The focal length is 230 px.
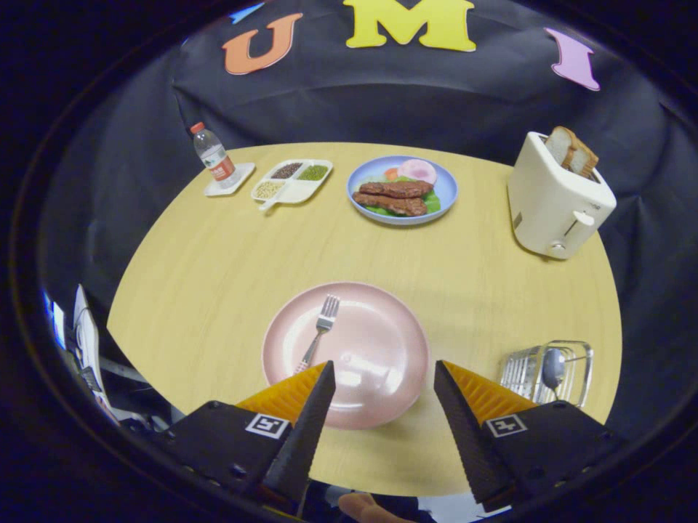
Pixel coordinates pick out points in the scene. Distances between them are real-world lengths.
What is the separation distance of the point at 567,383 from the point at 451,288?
243 mm

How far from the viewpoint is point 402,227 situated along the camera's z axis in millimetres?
385

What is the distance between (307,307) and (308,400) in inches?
8.60

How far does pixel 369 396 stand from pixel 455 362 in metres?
0.119

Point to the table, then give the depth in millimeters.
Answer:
(211, 290), 364 millimeters

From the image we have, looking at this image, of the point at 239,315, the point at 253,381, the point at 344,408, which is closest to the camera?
the point at 344,408

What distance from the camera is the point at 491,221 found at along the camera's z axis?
1.194 ft

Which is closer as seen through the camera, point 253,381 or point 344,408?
point 344,408

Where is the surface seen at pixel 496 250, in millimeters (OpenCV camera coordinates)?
(239, -22, 329)

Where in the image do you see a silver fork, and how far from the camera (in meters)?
(322, 327), 0.295 meters

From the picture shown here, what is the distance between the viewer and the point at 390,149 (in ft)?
1.743

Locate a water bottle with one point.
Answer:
[213, 155]

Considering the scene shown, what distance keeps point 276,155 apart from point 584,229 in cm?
75.2

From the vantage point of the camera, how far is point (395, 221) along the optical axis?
1.192 feet

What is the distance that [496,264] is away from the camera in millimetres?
316

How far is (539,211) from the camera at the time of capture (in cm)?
25.0

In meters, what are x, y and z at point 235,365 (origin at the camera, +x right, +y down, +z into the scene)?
(-0.176, 0.169, 0.282)

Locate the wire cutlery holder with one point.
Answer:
(551, 372)

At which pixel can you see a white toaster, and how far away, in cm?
(558, 197), 20.5 cm

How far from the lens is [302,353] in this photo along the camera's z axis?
0.278 metres

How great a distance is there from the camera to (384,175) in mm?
446

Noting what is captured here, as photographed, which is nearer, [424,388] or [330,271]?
[424,388]

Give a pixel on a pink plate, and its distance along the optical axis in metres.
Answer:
(385,378), 0.246 metres
